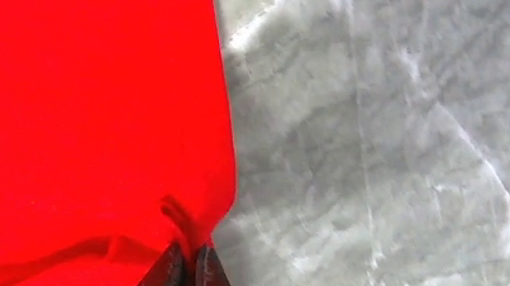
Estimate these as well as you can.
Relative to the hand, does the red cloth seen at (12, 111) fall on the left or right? left
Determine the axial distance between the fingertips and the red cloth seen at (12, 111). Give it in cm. 3.3 cm
